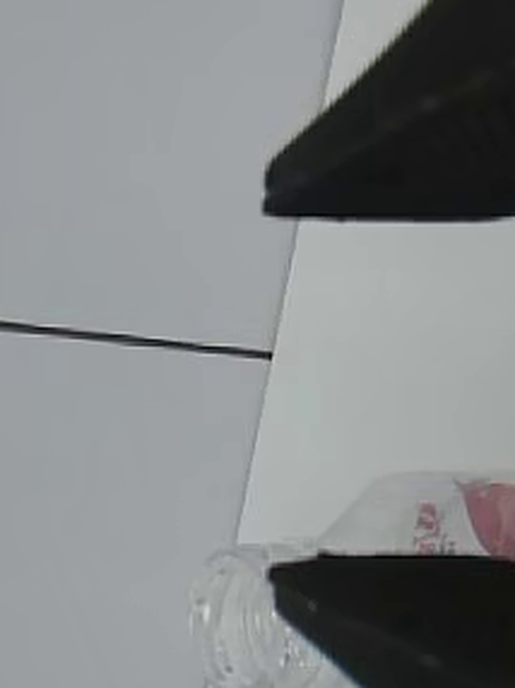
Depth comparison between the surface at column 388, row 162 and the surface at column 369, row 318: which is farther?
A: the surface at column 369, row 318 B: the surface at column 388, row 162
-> A
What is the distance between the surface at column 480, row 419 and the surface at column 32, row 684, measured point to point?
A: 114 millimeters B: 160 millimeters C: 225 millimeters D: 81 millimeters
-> C
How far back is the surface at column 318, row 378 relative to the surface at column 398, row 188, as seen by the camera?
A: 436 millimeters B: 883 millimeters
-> A
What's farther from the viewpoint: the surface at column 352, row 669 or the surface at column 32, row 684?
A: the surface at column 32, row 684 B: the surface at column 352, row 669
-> A
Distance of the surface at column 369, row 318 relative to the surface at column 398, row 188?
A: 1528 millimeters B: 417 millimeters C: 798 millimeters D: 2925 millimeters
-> B
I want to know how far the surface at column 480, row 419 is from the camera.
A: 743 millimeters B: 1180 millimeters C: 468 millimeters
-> C
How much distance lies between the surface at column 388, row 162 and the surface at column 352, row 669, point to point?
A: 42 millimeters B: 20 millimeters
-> A
